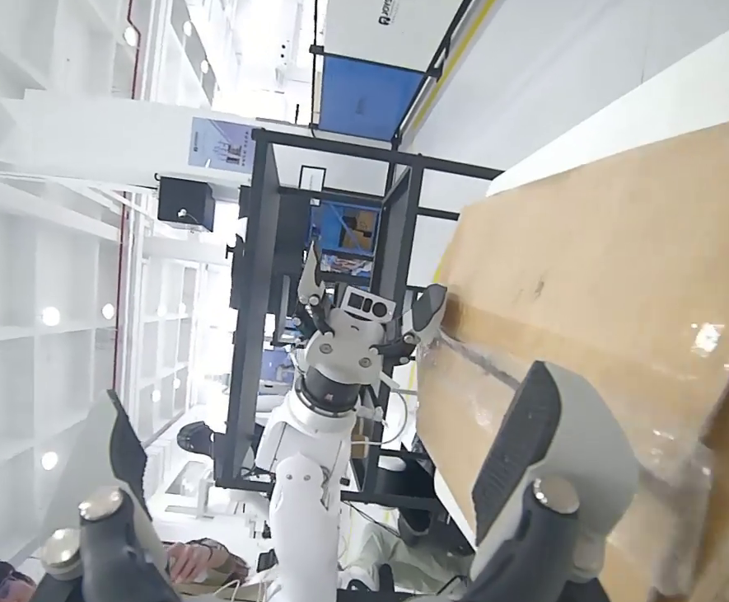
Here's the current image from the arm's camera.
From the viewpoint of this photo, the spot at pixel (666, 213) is 0.162m away.
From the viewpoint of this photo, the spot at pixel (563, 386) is 0.087m away.
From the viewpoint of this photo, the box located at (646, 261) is 0.166m away.
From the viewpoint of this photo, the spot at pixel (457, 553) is 1.474m away.
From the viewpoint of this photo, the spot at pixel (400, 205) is 0.898m away.
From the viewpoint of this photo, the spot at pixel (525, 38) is 1.701m away.
